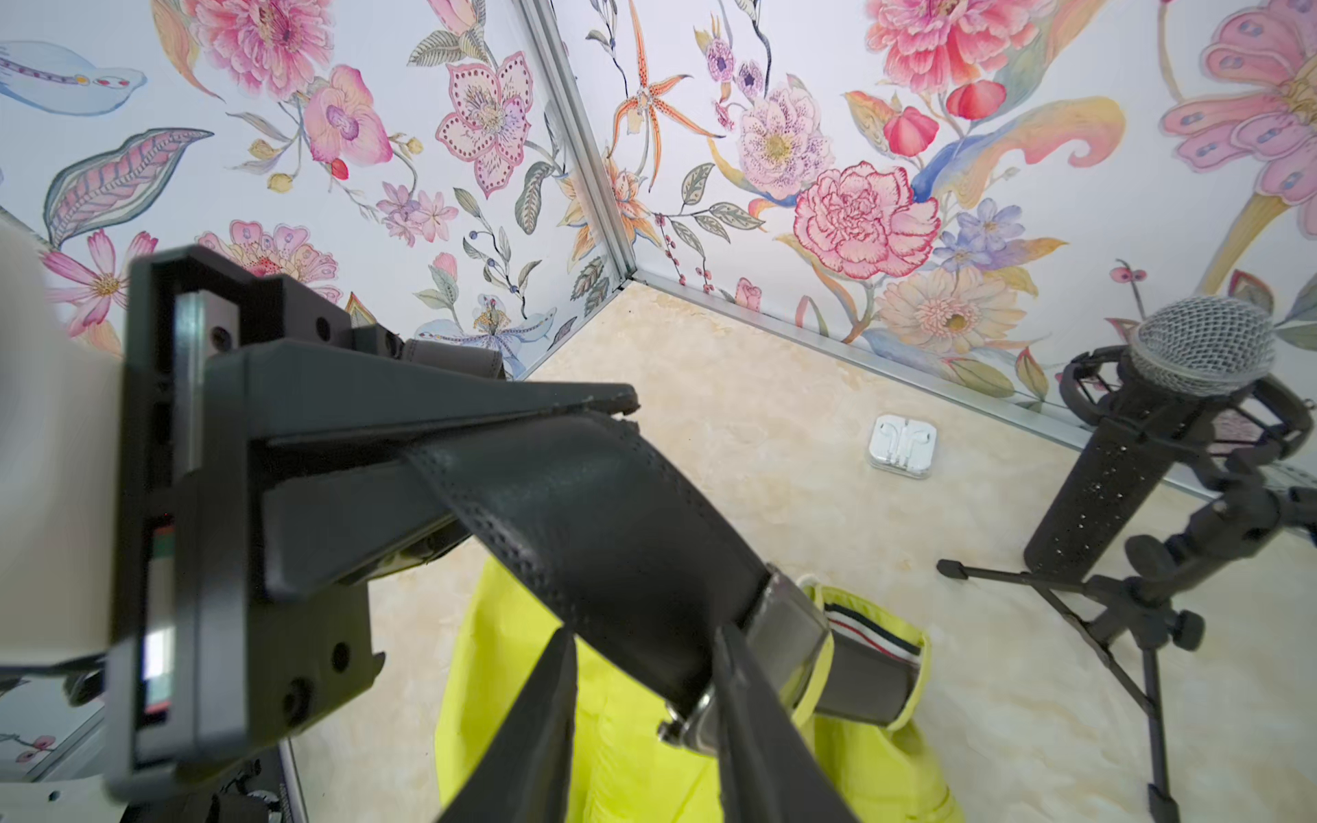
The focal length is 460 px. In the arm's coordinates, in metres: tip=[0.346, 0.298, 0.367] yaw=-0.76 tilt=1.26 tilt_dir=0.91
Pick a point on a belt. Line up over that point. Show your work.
Belt: pixel (606, 542)
Spot straight below the gripper: (646, 657)
Offset right in the picture ≈ -0.001 m
Offset up in the picture ≈ 0.011 m
Picture right, in the arm's axes = (cos(yaw), sin(yaw)) = (cos(-0.76), sin(-0.76)) = (0.725, -0.689)
Picture up, in the arm's axes = (-sin(yaw), cos(yaw)) = (0.689, 0.725)
Move = offset right × picture right + offset up × picture up = -0.001 × (0.725, -0.689) + 0.011 × (0.689, 0.725) = (0.007, 0.009) m
Goal = tip + move = (0.346, 0.298) + (0.007, 0.009) = (0.353, 0.307) m
Distance to move = √(0.007² + 0.009²) = 0.011 m
Lined up before moving (within 0.02 m)? 0.011 < 0.02, so yes
